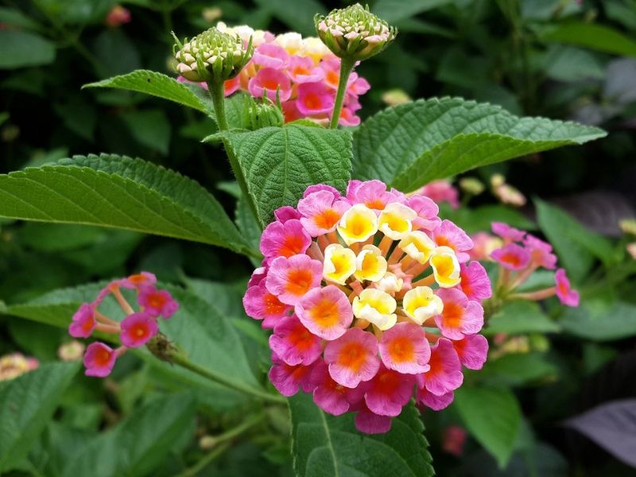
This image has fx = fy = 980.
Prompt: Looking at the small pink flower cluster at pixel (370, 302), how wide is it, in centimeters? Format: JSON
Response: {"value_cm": 4}

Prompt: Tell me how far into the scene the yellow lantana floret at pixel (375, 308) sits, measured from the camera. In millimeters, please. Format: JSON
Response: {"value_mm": 134}

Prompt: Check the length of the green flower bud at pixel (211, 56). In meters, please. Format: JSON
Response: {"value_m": 0.01}

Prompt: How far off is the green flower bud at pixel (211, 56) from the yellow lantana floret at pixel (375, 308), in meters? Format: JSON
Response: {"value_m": 0.04}

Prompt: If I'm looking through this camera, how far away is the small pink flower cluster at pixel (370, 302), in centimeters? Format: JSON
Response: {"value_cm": 13}

